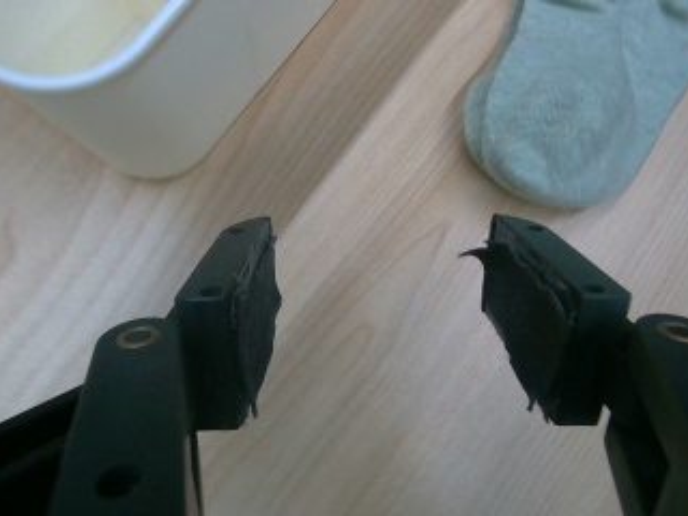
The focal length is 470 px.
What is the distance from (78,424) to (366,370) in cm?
12.0

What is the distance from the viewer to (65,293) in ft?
0.560

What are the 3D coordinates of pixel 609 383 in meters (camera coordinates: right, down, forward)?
(0.045, 0.021, 0.078)

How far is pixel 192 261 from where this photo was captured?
17.4cm

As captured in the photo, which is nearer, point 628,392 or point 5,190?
point 628,392

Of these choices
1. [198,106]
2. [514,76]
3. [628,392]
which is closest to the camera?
[628,392]

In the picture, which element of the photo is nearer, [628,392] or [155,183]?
[628,392]

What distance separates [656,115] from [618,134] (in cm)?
3.0

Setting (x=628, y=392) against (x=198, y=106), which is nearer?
(x=628, y=392)

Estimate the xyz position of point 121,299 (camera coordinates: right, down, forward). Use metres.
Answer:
(-0.081, 0.015, 0.171)

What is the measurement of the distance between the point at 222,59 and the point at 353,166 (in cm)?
6.3

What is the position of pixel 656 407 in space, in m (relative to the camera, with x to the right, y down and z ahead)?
(0.042, 0.020, 0.061)

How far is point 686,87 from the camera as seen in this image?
19.3 cm

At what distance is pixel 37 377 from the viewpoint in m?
0.165

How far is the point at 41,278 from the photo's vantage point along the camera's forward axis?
0.563ft

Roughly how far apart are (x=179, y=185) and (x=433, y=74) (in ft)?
0.365

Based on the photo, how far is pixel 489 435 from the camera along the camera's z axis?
0.542 feet

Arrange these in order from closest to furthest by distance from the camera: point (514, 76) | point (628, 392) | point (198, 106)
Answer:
point (628, 392) → point (198, 106) → point (514, 76)

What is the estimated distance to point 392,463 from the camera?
163 mm

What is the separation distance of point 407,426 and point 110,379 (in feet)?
0.399

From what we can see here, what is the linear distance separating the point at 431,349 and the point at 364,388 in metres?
0.028

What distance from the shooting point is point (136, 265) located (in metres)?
0.173

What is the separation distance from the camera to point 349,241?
6.96 inches
